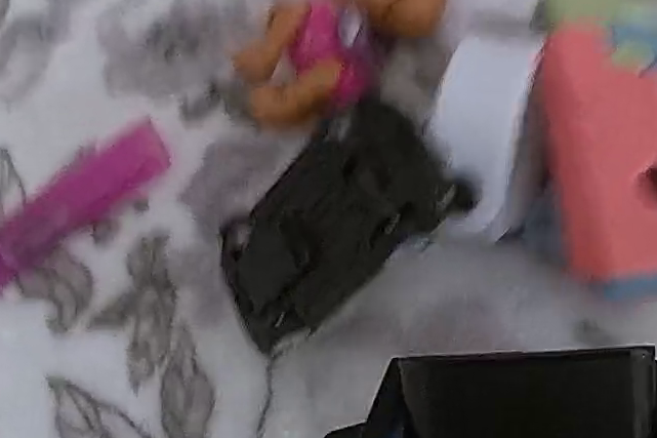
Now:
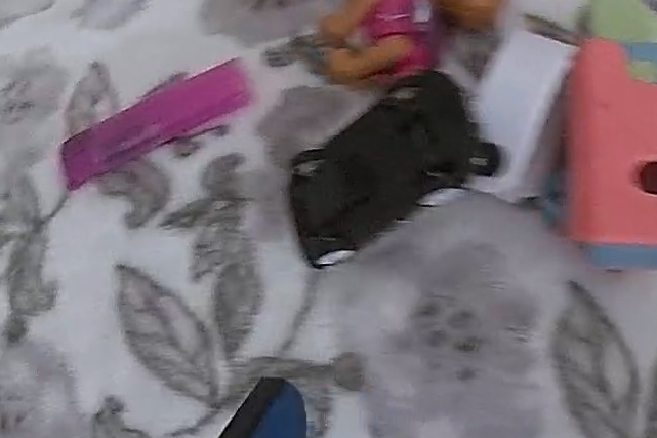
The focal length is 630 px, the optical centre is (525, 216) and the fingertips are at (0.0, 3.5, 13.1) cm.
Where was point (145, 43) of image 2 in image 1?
[48, 117]
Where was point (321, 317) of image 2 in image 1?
[286, 414]
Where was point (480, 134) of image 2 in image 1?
[443, 164]
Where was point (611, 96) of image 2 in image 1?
[595, 93]
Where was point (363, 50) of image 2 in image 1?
[289, 86]
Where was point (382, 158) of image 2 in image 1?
[328, 212]
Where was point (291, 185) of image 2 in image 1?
[227, 259]
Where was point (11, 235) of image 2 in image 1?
out of view
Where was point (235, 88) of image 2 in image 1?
[149, 153]
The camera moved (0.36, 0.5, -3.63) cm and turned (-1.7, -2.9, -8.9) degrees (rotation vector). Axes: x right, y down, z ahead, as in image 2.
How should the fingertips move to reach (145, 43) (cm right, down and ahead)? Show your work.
Match in image 1: (48, 117)
Lens distortion: too large to triangulate
Depth ≈ 21.9 cm
Right of the camera ≈ -15.7 cm
Down from the camera ≈ -7.1 cm
Offset = (right, down, depth) − fingertips = (-15.7, -7.1, 21.9) − (0.0, 3.5, 13.1) = (-15.7, -10.6, 8.8) cm
Between the fingers? no
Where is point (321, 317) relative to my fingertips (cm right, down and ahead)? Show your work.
Match in image 1: (286, 414)
Lens distortion: too large to triangulate
Depth ≈ 19.0 cm
Right of the camera ≈ -6.4 cm
Down from the camera ≈ 3.2 cm
Offset = (right, down, depth) − fingertips = (-6.4, 3.2, 19.0) − (0.0, 3.5, 13.1) = (-6.4, -0.3, 5.9) cm
Between the fingers? no
